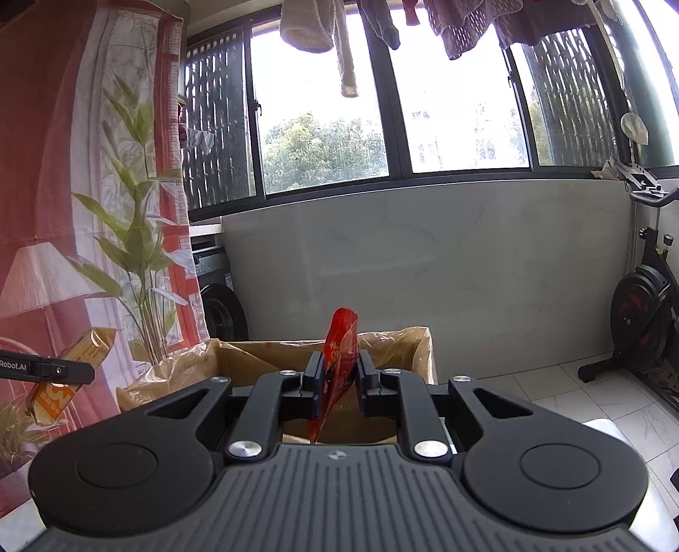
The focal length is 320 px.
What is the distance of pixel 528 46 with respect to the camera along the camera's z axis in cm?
125.6

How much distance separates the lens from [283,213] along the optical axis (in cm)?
147.3

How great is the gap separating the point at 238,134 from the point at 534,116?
5.484 ft

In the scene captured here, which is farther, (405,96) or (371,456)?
(405,96)

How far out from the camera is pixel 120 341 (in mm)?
587

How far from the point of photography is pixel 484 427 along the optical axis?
0.198ft

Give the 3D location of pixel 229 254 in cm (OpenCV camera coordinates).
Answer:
(-54.8, -13.2, 154.4)

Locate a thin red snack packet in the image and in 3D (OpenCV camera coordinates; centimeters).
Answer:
(341, 352), at (0.2, 2.9, 12.6)

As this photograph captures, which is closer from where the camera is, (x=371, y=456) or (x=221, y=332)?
(x=371, y=456)

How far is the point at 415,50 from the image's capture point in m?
1.331

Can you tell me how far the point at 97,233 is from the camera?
540mm

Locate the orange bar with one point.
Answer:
[85, 346]

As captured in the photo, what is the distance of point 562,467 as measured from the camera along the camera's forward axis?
42mm

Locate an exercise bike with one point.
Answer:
[645, 314]

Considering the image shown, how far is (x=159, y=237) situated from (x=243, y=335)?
81.2 cm

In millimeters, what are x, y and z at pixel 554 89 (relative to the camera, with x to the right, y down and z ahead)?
(1287, -1136, 1289)

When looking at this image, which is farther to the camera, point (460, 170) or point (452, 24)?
point (460, 170)

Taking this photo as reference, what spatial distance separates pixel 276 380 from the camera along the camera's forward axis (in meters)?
0.091

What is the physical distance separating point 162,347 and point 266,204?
1024mm

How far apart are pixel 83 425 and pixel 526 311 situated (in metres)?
1.739
